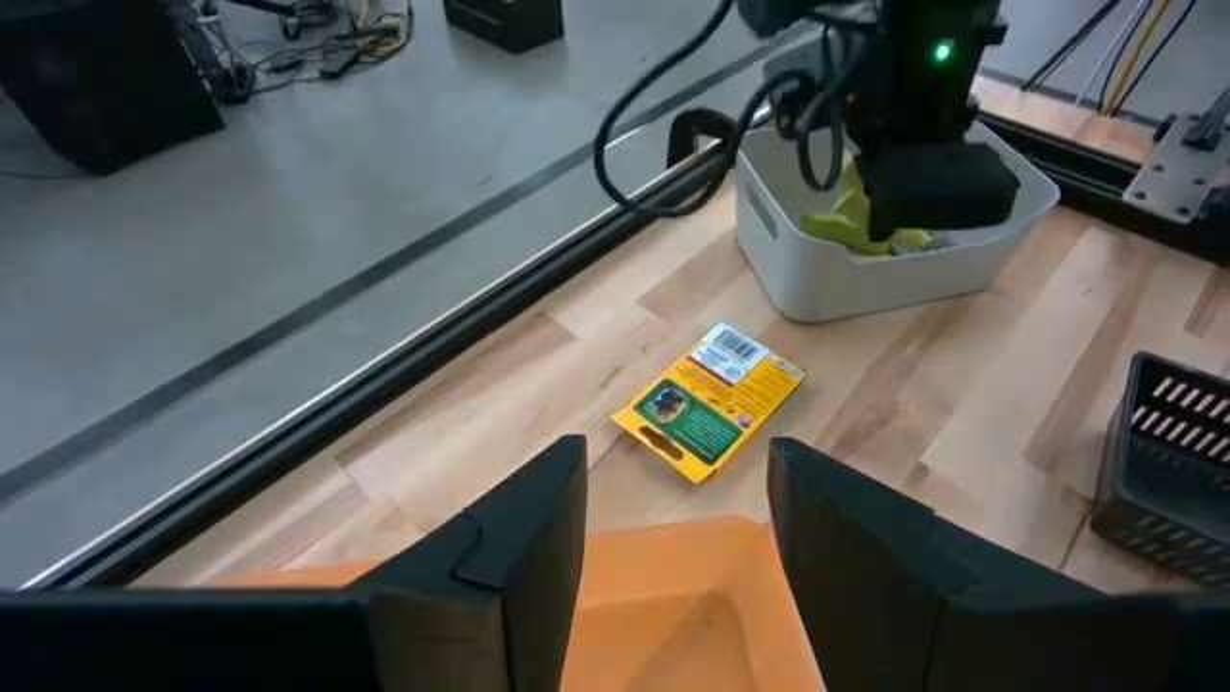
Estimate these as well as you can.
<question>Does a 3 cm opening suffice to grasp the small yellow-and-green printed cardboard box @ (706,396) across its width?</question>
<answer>No.</answer>
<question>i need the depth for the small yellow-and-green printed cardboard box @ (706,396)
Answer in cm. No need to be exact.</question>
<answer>39 cm.</answer>
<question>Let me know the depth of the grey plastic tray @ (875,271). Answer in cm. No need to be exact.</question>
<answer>41 cm.</answer>
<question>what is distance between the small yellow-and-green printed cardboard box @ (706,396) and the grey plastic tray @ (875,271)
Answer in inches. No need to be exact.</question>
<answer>6 in.</answer>
